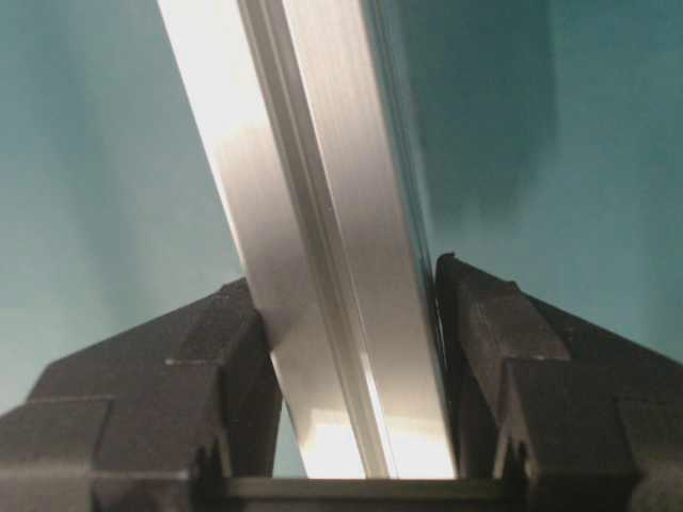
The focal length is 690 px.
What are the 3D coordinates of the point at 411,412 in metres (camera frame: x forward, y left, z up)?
(0.128, -0.014, -0.027)

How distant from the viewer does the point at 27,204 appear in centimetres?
25.2

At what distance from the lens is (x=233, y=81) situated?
0.108 m

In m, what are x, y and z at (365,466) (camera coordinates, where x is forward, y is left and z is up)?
(0.133, -0.005, -0.038)

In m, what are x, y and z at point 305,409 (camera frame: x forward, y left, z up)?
(0.130, 0.006, -0.027)

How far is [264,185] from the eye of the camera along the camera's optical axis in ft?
0.372

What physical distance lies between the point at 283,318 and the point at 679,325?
0.181 metres

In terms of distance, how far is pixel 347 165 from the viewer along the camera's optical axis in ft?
0.368

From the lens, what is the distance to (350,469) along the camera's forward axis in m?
0.133

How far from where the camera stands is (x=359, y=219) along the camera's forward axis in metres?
0.115

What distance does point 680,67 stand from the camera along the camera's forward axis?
0.206 m

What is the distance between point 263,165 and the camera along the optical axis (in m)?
0.112

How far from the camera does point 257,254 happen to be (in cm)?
11.8

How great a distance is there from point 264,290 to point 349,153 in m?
0.028

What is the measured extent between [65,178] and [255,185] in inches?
6.22
